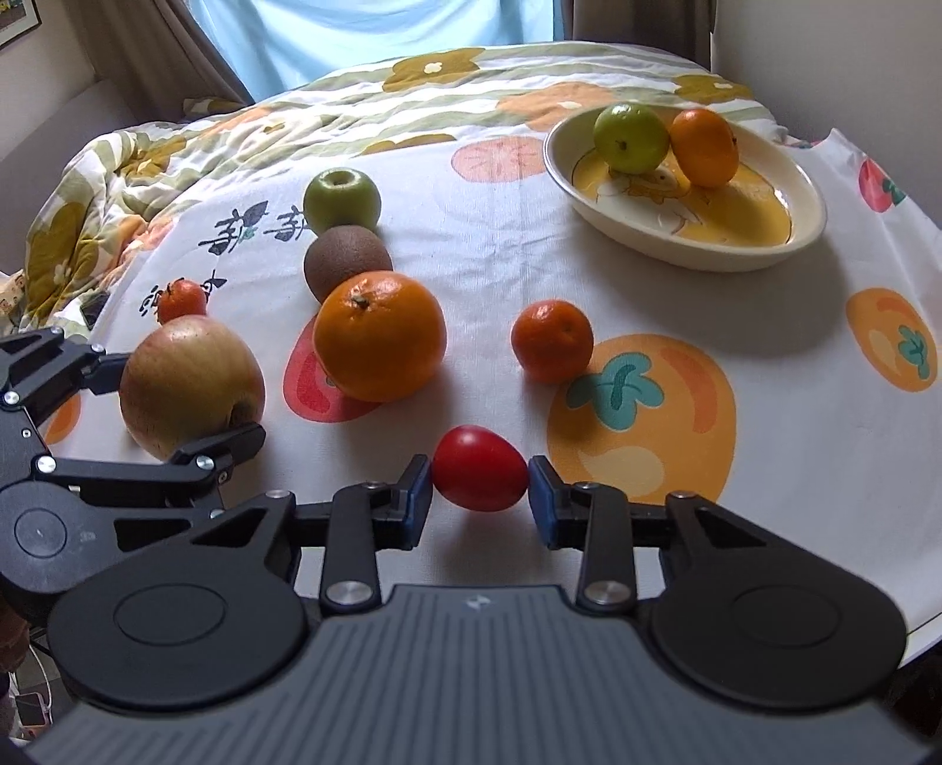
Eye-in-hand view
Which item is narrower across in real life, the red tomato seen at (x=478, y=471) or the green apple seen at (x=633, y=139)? The red tomato.
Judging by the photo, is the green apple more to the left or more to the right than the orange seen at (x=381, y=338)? Right.
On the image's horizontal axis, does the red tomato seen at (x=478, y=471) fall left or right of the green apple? Left.
